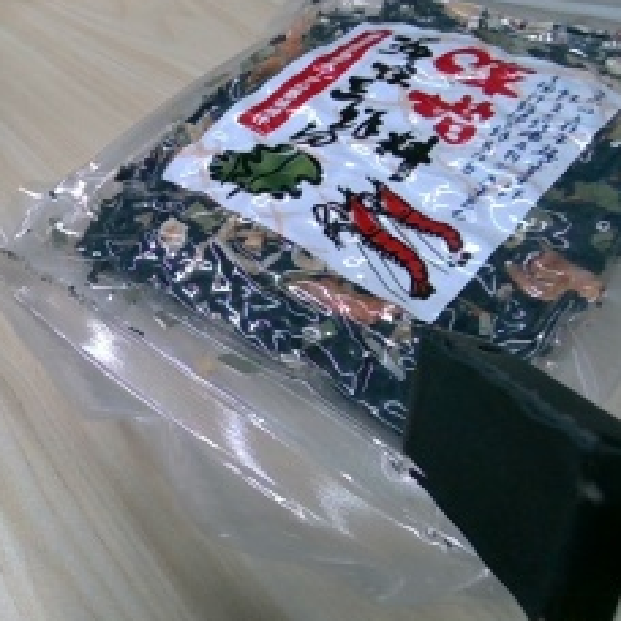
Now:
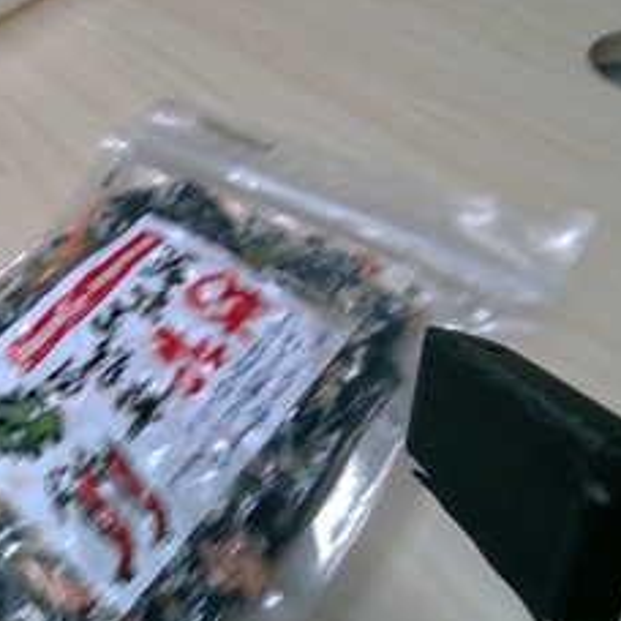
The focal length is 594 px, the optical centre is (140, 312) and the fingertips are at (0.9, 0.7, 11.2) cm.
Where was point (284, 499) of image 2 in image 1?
[596, 223]
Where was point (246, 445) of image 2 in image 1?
[538, 180]
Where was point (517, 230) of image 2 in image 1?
out of view
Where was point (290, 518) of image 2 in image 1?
[610, 238]
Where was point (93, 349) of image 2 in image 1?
[340, 112]
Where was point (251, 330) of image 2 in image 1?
[517, 90]
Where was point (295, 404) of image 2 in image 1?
[586, 146]
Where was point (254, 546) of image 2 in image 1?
[573, 262]
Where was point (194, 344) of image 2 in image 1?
[454, 102]
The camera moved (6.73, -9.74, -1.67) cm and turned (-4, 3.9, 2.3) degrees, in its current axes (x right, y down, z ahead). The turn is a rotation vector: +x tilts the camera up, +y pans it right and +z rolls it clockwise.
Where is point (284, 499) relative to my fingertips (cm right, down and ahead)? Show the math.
In image 1: (596, 223)
Lens distortion: small
With the camera's turn undone = (596, 223) rotated by (4, -3.9, -2.3) degrees = (536, 168)
Parallax in y = 168 - 499 = -331 px
Pixels from centre = 168 - 312 = -144 px
Depth = (focal length * move down - pixels from centre * move ahead) / parallax = (594 * (-9.74) - (-144) * (-1.67)) / (-331) = (-5785.56 - 240.48) / (-331) = -6026.04 / (-331) = 18.2 cm
Right of the camera = (x - centre x) * depth / focal length = (284 - 140) * 18.2 / 594 = 4.4 cm
Down from the camera = (y - centre y) * depth / focal length = (499 - 312) * 18.2 / 594 = 5.7 cm
Offset = (right, down, depth) - fingertips = (4.4, 5.7, 18.2) - (0.9, 0.7, 11.2) = (3.5, 5.0, 7.0) cm
Between the fingers? no
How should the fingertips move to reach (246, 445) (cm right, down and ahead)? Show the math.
In image 1: (538, 180)
Lens distortion: small
With the camera's turn undone = (538, 180) rotated by (4, -3.9, -2.3) degrees = (482, 127)
Parallax in y = 127 - 445 = -318 px
Pixels from centre = 127 - 312 = -185 px
Depth = (focal length * move down - pixels from centre * move ahead) / parallax = (594 * (-9.74) - (-185) * (-1.67)) / (-318) = (-5785.56 - 308.95) / (-318) = -6094.51 / (-318) = 19.2 cm
Right of the camera = (x - centre x) * depth / focal length = (246 - 140) * 19.2 / 594 = 3.4 cm
Down from the camera = (y - centre y) * depth / focal length = (445 - 312) * 19.2 / 594 = 4.3 cm
Offset = (right, down, depth) - fingertips = (3.4, 4.3, 19.2) - (0.9, 0.7, 11.2) = (2.5, 3.6, 8.0) cm
Between the fingers? no
